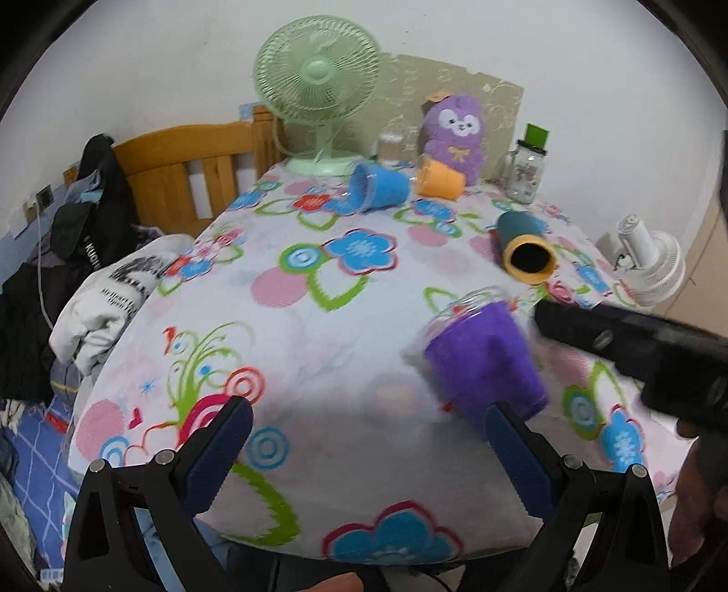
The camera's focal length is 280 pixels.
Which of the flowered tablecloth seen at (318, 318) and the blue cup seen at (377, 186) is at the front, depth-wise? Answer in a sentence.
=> Between the flowered tablecloth seen at (318, 318) and the blue cup seen at (377, 186), the one closer to the camera is the flowered tablecloth.
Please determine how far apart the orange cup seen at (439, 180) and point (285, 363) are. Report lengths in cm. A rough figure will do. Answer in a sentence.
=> From the orange cup seen at (439, 180) to point (285, 363) it is 38 cm.
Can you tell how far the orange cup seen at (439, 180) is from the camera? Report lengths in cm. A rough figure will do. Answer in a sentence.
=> The distance between the lens and the orange cup seen at (439, 180) is 41 cm.
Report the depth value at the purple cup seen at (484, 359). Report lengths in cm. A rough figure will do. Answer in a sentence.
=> From the lens, the purple cup seen at (484, 359) is about 15 cm away.
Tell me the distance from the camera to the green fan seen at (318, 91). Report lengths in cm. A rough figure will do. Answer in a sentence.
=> The green fan seen at (318, 91) has a depth from the camera of 34 cm.
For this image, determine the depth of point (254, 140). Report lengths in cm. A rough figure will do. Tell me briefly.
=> Point (254, 140) has a depth from the camera of 53 cm.
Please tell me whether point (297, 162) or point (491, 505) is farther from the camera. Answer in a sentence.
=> Between point (297, 162) and point (491, 505), the greater distance from the camera belongs to point (297, 162).
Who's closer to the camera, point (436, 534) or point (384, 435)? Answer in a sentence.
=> Of point (436, 534) and point (384, 435), nearest the camera position is point (436, 534).
